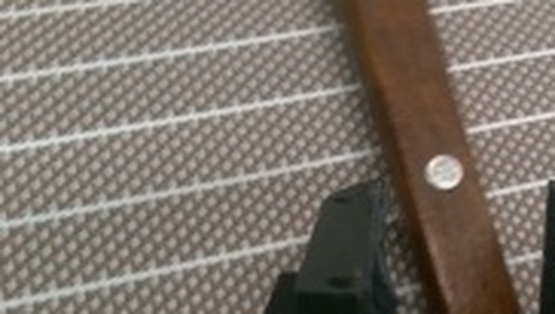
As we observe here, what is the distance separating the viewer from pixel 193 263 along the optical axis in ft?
0.369

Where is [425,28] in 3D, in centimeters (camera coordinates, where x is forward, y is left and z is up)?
(11.9, -2.7, 2.3)

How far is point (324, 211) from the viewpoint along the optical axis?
0.089 meters

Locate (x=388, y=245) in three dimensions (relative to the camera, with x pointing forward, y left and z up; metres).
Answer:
(0.114, -0.019, -0.015)

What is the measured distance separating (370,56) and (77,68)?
5.2 cm

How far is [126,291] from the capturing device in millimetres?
111

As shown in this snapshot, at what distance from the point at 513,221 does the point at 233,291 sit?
0.168 ft

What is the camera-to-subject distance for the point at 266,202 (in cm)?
11.7

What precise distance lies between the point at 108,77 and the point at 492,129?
70 millimetres

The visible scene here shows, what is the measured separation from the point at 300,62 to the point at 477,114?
0.035 meters

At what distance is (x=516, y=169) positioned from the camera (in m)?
0.119

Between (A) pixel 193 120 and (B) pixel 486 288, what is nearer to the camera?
(B) pixel 486 288

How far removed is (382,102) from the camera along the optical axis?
0.115 m

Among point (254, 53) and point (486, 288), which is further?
point (254, 53)

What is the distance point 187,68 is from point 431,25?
4.5cm

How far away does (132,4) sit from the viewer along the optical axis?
0.439 feet

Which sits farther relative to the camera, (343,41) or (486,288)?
(343,41)

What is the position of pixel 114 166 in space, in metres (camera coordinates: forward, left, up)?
(0.120, 0.027, -0.002)

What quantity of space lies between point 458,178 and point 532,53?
1.52 inches

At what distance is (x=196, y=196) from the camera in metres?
0.117

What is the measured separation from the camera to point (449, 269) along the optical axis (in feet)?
0.335
